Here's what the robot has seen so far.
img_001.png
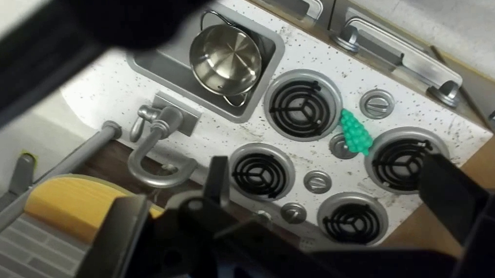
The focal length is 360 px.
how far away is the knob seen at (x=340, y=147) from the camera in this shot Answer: Around 62.4 cm.
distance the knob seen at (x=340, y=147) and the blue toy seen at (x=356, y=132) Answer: Around 5.6 cm.
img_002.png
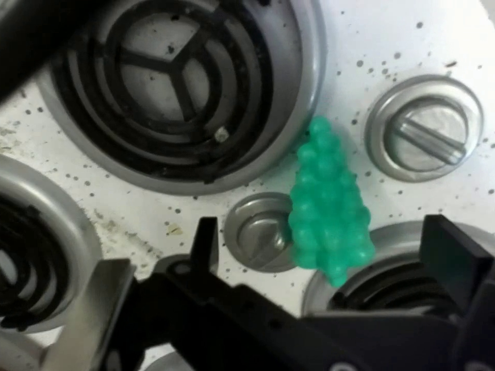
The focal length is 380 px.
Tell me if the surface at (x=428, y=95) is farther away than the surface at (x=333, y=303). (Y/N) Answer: N.
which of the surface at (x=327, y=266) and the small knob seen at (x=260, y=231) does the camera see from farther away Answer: The small knob seen at (x=260, y=231).
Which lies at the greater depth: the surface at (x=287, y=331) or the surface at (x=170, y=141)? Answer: The surface at (x=170, y=141).
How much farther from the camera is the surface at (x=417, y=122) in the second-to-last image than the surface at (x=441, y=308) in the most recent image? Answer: 36.0 cm.
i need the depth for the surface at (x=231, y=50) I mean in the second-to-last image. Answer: Around 59.5 cm.
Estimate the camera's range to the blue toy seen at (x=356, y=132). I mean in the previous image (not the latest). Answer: Around 57.7 cm.
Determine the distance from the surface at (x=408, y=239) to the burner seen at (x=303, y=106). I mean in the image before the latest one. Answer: Around 30.8 cm.
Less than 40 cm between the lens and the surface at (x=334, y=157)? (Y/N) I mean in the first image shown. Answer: N.
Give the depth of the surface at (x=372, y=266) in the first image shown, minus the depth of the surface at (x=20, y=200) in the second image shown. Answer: -12.3 cm.
